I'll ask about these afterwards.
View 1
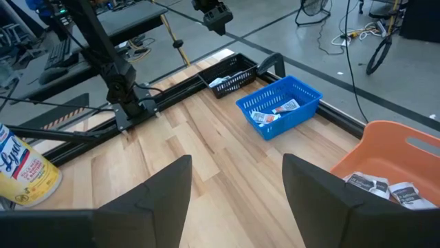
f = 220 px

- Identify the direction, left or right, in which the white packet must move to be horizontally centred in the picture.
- Left.
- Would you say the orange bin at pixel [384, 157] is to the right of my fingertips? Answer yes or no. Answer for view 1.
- Yes.
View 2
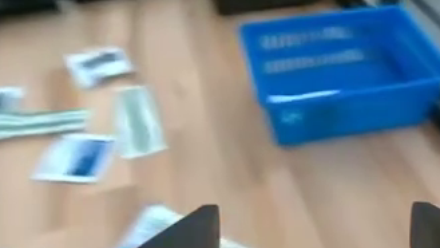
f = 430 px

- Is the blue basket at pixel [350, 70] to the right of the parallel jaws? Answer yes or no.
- Yes.
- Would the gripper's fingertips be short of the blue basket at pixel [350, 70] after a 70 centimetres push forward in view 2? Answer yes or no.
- No.
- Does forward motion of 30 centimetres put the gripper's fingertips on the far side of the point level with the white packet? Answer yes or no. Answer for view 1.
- Yes.
